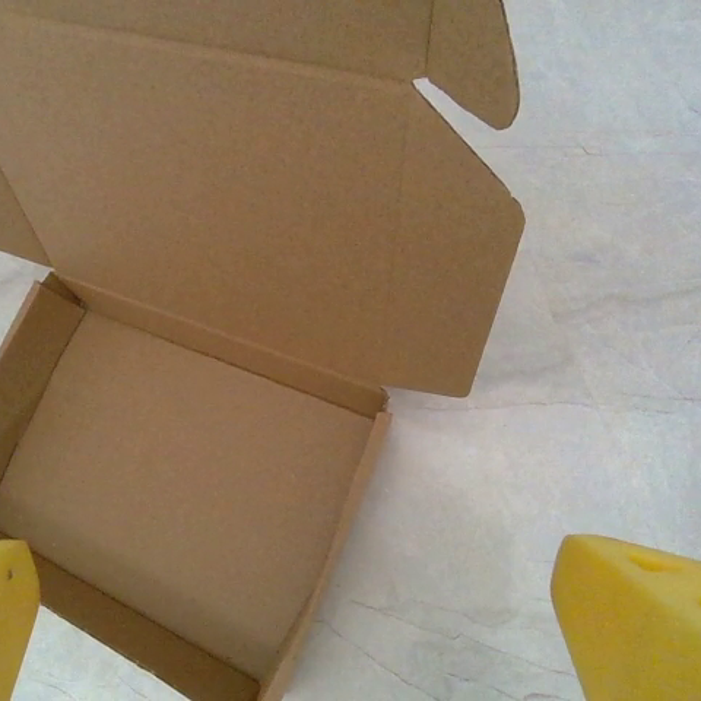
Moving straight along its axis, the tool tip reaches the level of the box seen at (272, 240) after 0.134 m.
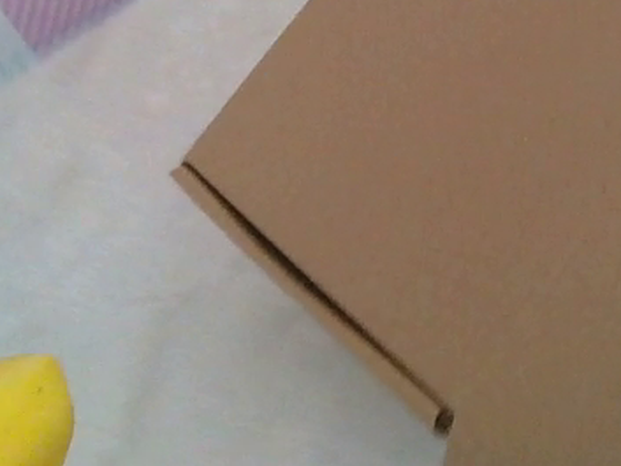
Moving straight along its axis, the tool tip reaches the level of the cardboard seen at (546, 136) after 0.102 m.
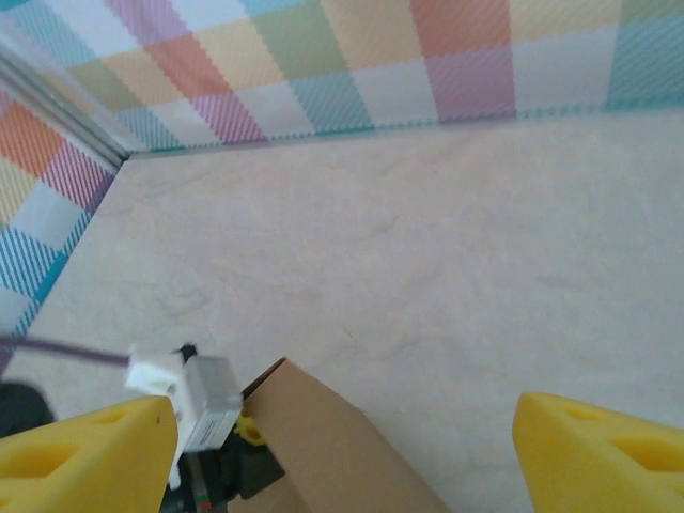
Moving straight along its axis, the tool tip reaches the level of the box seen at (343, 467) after 0.081 m.
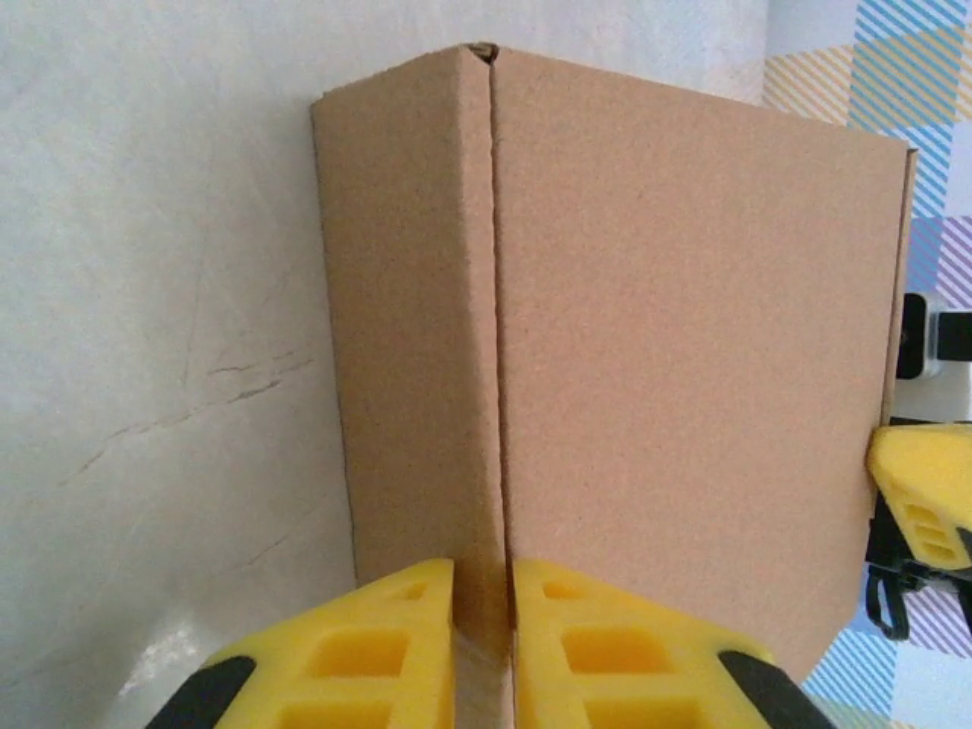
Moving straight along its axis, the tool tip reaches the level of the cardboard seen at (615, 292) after 0.024 m.
